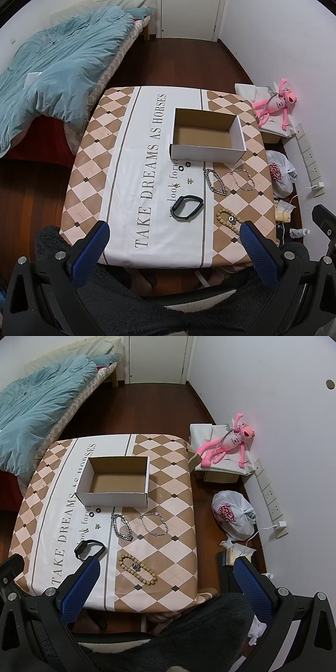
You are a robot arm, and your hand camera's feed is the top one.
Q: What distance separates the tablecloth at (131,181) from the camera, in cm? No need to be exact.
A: 38 cm.
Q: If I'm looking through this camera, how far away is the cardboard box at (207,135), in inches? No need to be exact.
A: 17 in.
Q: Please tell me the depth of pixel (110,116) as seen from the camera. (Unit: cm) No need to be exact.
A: 48 cm.
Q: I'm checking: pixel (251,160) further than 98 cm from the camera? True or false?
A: False.
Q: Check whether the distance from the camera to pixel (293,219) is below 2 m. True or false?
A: True.
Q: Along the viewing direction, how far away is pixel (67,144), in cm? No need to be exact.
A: 54 cm.
